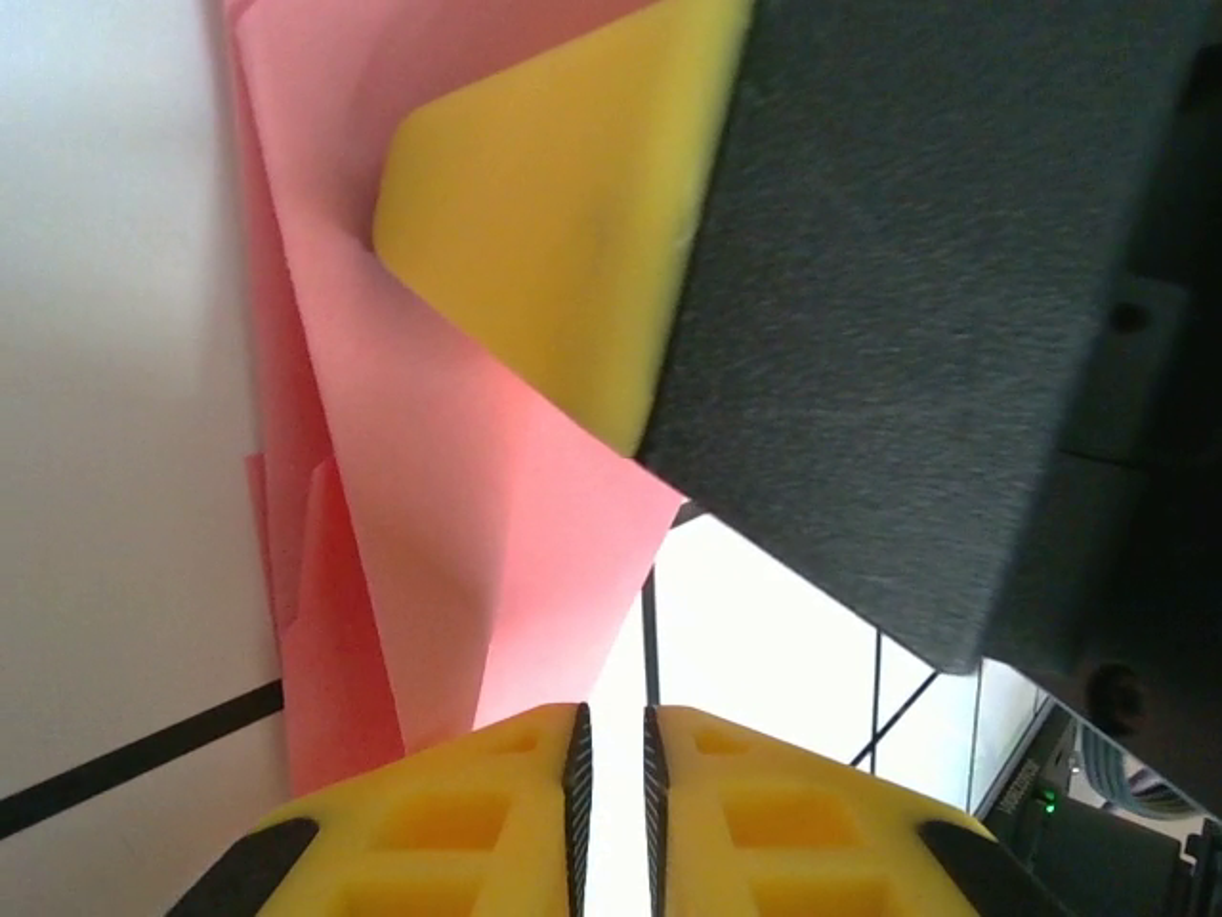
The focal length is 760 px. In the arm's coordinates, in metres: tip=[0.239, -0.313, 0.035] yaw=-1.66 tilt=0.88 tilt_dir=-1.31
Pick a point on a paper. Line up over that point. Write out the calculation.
Paper: at (510, 535)
Spot straight below the gripper: (488, 675)
Offset right in the picture ~ 0.004 m
Offset up in the picture ~ 0.020 m
Picture right, in the arm's axes = (cos(yaw), sin(yaw)) = (cos(-1.66), sin(-1.66)) = (-0.089, -0.996)
Picture up, in the arm's axes = (-sin(yaw), cos(yaw)) = (0.996, -0.089)
Move = offset right * picture right + offset up * picture up = 0.004 * (-0.089, -0.996) + 0.020 * (0.996, -0.089) = (0.020, -0.006) m
Goal = tip + move = (0.239, -0.313) + (0.020, -0.006) = (0.259, -0.319) m
Length of the move = sqrt(0.020**2 + (-0.006)**2) = 0.021 m
Already lined up (within 0.02 m)? 0.021 >= 0.02, so no
